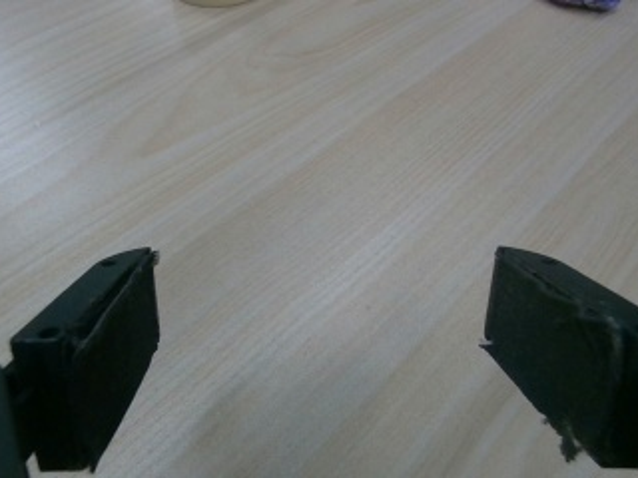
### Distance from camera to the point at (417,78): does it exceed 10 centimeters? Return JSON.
{"result": true}

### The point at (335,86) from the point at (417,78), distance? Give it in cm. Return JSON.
{"result_cm": 4.0}

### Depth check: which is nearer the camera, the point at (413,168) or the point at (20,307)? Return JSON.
{"result": "point at (20,307)"}

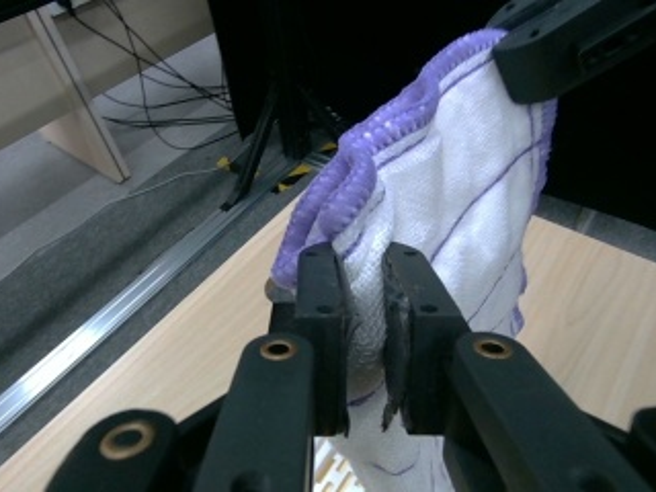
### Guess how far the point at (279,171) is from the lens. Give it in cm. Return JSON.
{"result_cm": 158.5}

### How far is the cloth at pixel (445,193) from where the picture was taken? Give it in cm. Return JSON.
{"result_cm": 12.3}

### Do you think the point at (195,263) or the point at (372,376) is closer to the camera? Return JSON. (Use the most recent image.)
{"result": "point at (372,376)"}

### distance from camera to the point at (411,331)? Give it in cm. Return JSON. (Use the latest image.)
{"result_cm": 7.6}

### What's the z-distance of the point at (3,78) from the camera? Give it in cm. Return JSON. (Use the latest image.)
{"result_cm": 121.8}

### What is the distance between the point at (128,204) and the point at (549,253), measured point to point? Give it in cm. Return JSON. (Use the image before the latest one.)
{"result_cm": 15.8}

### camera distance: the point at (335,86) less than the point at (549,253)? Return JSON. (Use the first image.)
{"result": false}

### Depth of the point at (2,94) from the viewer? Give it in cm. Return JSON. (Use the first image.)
{"result_cm": 20.0}

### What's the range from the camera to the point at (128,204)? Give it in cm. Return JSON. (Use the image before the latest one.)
{"result_cm": 16.6}

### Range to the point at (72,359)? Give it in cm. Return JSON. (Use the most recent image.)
{"result_cm": 113.3}

